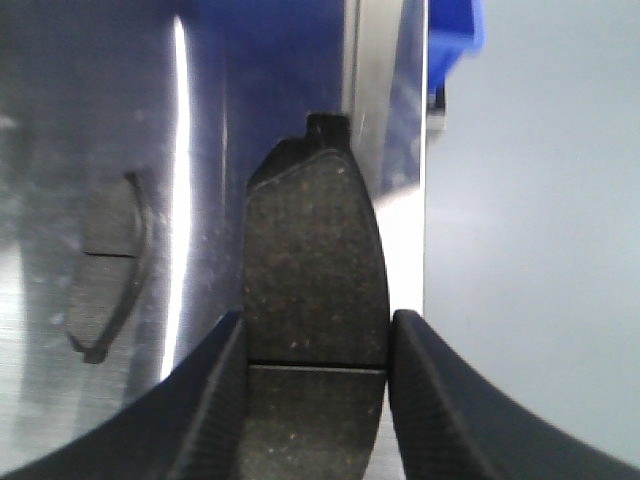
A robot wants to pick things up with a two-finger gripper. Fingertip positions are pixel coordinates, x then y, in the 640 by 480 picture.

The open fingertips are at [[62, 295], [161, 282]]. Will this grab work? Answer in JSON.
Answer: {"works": true}

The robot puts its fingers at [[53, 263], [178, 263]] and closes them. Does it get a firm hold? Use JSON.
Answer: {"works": true}

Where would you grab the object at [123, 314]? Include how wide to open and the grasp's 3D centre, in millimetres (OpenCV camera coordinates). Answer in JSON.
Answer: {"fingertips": [[63, 262], [168, 262]], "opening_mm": 62, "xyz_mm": [-121, 22, 298]}

